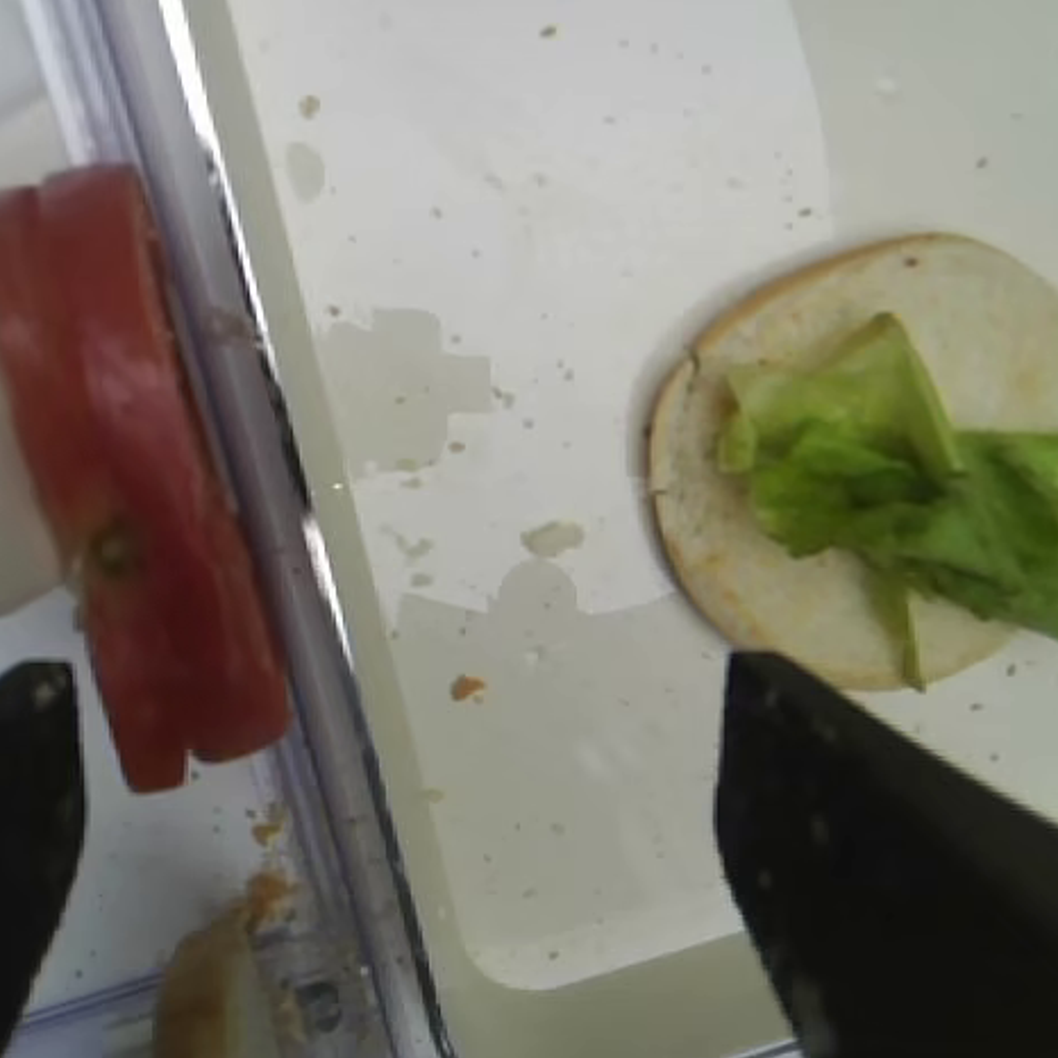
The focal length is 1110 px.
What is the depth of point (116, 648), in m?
0.16
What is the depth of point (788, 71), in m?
0.20
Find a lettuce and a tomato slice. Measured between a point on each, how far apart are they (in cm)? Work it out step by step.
Lettuce: pixel (991, 521), depth ≈ 18.5 cm
Tomato slice: pixel (223, 684), depth ≈ 15.9 cm
Difference across the image ≈ 12.5 cm
Depth difference = 18.5 - 15.9 = 2.6 cm
Distance = √(difference across the image² + depth difference²) = √(12.5² + 2.6²) = 12.8 cm
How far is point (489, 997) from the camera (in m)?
0.24
